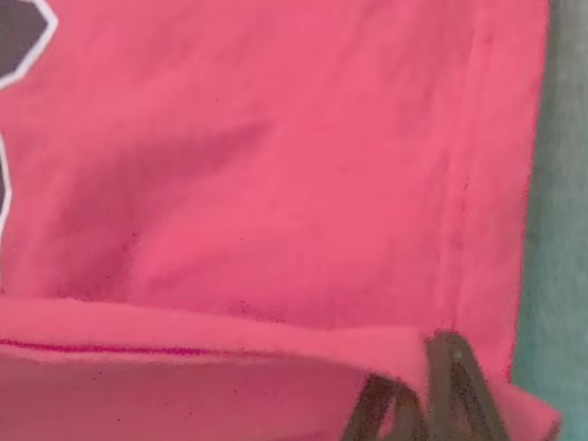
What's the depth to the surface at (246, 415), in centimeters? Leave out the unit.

13.5

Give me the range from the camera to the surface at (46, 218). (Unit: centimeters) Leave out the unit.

17.5

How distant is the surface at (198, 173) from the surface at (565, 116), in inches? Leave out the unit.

3.4

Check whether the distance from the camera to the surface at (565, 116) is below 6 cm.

No.

